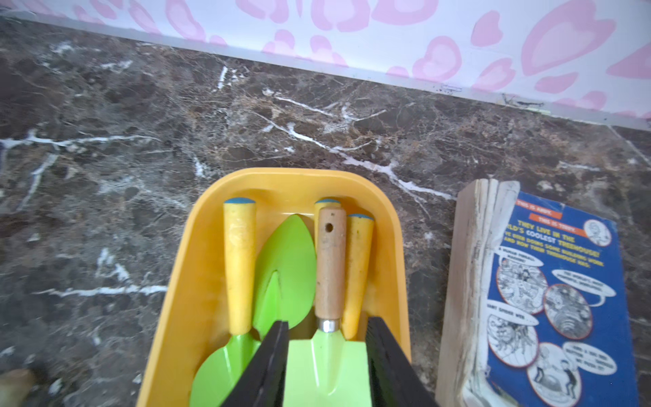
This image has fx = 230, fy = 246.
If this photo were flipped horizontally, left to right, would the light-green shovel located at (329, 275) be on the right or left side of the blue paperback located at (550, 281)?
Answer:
right
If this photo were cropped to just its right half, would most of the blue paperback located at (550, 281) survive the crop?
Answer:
yes
